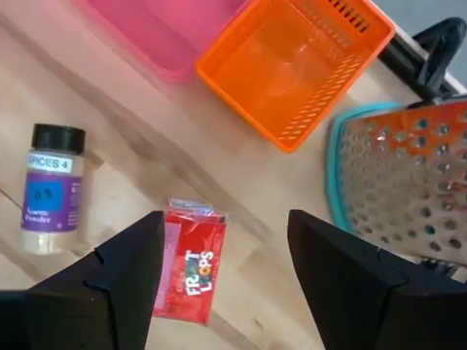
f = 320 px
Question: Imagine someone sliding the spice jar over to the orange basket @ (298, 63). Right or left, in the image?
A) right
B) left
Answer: A

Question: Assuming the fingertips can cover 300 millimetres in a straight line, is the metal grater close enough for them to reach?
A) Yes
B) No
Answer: A

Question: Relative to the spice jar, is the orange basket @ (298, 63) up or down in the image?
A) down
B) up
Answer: B

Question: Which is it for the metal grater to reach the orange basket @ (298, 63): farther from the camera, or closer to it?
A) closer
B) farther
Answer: B

